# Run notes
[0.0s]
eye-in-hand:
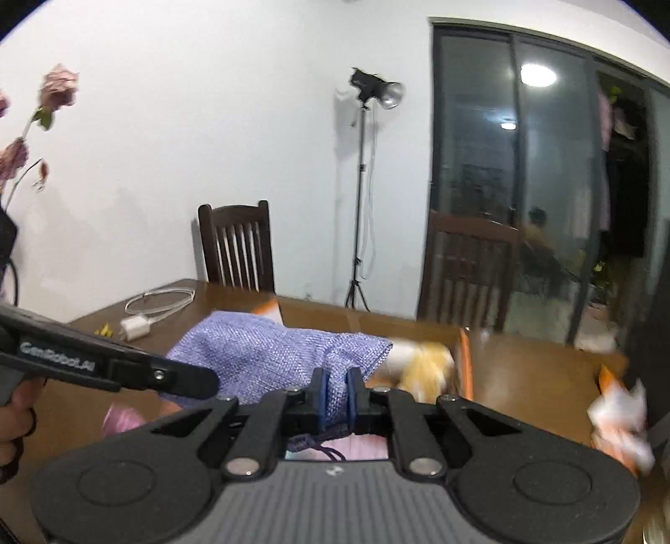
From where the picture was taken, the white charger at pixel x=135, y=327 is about 0.51 metres away.
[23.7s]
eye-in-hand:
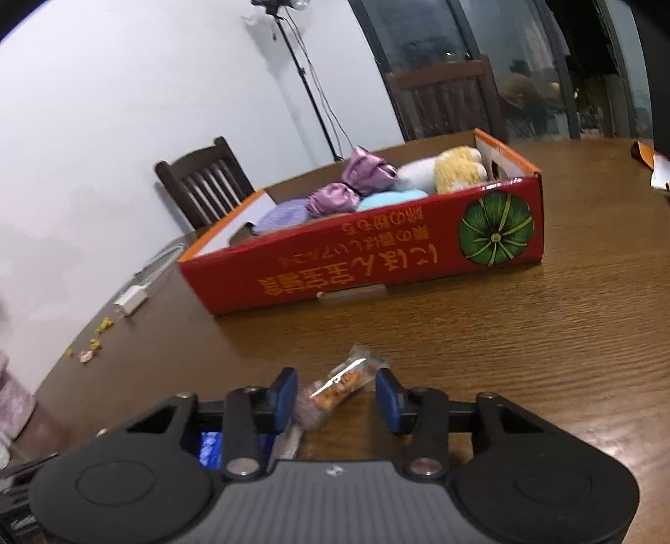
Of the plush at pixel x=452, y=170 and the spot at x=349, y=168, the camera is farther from the spot at x=349, y=168.
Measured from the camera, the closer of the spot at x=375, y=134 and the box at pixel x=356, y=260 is the box at pixel x=356, y=260.
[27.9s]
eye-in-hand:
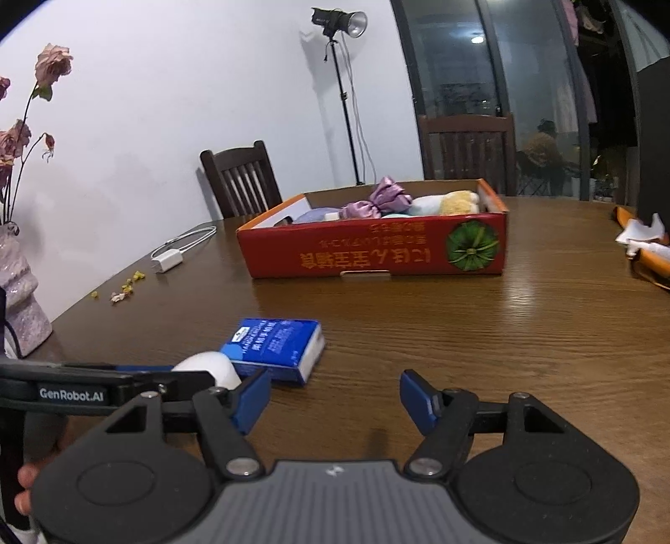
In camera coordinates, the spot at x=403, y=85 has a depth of 1.54 metres.
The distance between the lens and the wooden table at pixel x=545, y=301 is 0.25 metres.
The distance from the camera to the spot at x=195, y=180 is 0.90 metres.
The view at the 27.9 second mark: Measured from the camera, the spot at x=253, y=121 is 1.16 metres away.
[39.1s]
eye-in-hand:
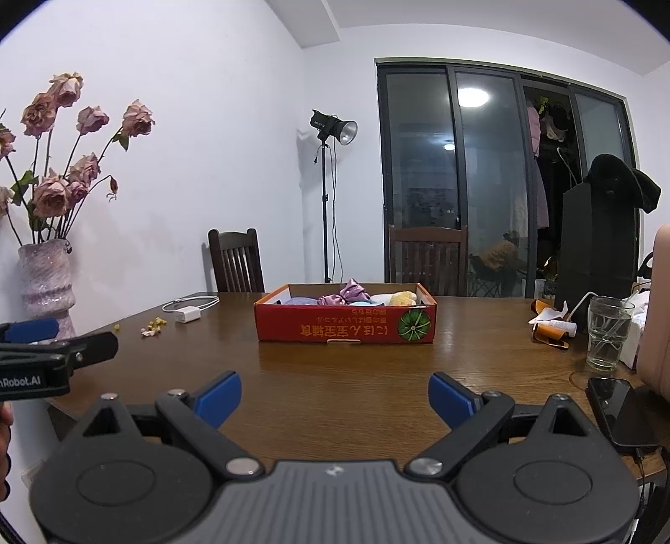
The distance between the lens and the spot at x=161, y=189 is 0.86 metres.
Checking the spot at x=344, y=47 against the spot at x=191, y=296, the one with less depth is the spot at x=191, y=296.
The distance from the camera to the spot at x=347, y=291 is 0.71 metres.
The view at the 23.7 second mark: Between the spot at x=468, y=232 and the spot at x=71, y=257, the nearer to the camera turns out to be the spot at x=468, y=232.
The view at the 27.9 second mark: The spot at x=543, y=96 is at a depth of 1.34 metres.
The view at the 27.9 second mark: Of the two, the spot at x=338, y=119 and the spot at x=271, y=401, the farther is the spot at x=338, y=119.
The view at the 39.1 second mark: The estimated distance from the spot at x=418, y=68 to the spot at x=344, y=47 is 0.62 metres.
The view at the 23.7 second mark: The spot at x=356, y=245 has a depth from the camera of 0.22 metres.
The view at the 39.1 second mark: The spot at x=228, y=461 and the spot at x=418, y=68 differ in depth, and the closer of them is the spot at x=228, y=461.
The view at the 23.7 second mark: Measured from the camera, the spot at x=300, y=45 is 1.32 metres away.
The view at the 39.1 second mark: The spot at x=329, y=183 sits 2.11 metres from the camera.
